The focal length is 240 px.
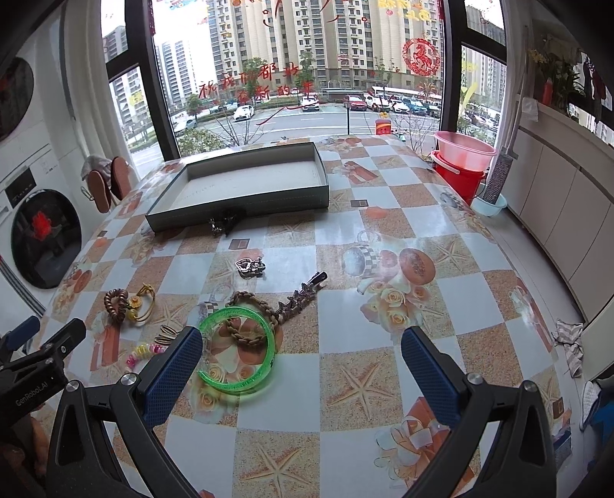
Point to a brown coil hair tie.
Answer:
(116, 302)

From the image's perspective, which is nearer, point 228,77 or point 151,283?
point 151,283

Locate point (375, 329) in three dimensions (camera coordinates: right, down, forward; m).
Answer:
(0.065, 0.059, 0.191)

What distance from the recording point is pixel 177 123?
110.7cm

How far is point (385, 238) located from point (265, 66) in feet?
4.04

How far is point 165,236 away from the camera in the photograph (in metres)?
0.33

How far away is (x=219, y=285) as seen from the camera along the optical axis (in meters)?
0.25

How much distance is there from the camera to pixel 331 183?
15.03 inches

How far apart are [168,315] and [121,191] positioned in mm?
1126

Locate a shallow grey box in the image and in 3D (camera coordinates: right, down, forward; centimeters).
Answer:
[245,213], at (-7.8, -6.9, 32.4)

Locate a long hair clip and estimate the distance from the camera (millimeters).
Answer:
[303, 296], 218 millimeters

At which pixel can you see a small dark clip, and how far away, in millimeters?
(225, 224), 312 millimeters

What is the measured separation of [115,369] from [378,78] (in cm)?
151.8

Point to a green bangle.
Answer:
[235,350]

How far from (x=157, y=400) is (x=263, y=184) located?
1.259 ft

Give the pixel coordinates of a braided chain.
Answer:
(249, 321)

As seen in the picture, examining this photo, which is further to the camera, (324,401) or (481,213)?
(481,213)

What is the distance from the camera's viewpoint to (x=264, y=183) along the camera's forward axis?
15.70 inches

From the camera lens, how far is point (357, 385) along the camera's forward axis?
6.32 inches

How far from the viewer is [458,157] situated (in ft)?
3.02

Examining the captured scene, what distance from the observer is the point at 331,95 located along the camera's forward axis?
1.05 metres

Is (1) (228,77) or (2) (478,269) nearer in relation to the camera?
(2) (478,269)

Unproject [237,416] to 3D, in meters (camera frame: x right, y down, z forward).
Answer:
(-0.048, 0.119, 0.149)
